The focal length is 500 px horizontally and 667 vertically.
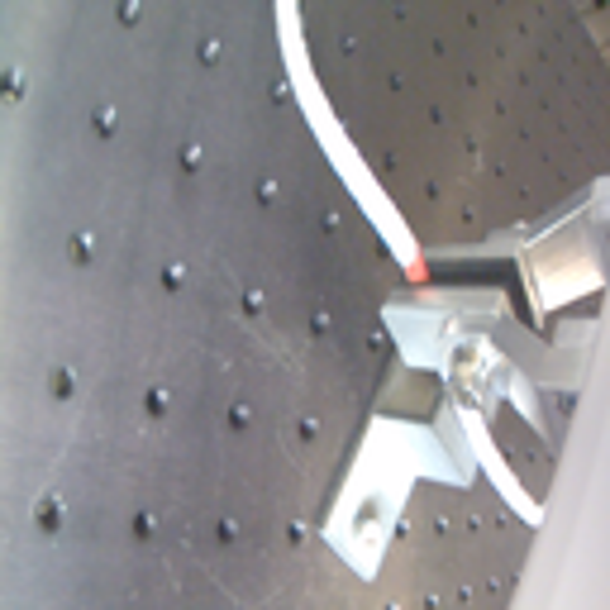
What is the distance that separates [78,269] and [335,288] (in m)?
0.079

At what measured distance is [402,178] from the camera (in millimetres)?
177

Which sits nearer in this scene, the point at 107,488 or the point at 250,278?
the point at 107,488

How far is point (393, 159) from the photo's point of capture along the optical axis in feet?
0.576

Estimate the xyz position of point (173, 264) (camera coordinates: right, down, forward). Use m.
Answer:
(-0.032, -0.008, 0.124)

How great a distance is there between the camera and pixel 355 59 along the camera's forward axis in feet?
0.540

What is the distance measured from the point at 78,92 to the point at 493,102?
0.185 m

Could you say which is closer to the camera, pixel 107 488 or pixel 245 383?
pixel 107 488

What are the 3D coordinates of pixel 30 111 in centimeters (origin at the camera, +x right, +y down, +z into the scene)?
(-6.3, -3.4, 10.2)

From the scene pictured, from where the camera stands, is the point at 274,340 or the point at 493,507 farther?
the point at 493,507

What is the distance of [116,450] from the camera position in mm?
113

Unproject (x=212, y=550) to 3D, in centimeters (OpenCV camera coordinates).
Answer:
(-2.4, 5.0, 12.8)

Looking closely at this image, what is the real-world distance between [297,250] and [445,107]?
0.092 metres

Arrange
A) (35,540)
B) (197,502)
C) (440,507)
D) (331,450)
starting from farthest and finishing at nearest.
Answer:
(440,507), (331,450), (197,502), (35,540)

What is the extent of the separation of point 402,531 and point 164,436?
0.098 metres

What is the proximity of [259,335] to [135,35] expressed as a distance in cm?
7.0

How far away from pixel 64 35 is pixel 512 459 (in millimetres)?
223

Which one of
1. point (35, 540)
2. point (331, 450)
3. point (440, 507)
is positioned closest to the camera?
point (35, 540)

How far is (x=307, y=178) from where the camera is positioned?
0.494 feet

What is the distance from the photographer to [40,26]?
103 mm

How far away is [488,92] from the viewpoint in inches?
8.55

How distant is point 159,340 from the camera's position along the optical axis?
4.77 inches

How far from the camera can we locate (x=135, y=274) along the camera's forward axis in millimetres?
118
